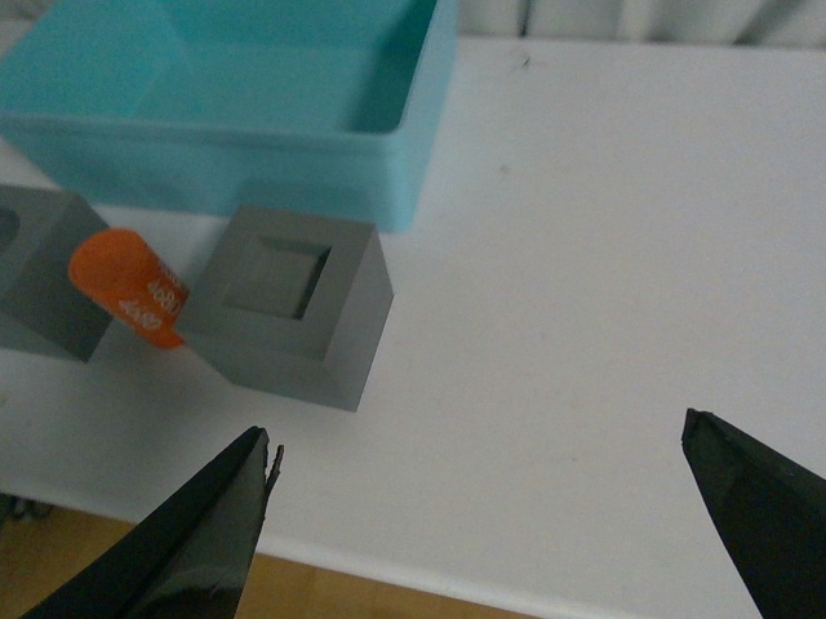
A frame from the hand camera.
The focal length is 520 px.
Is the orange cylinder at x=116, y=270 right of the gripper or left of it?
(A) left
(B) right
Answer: (A)
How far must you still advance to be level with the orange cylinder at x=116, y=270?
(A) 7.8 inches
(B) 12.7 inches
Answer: (A)
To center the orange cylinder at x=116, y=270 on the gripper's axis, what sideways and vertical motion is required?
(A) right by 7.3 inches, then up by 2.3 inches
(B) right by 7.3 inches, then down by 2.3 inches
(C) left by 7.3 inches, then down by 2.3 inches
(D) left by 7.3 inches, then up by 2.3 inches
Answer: (C)
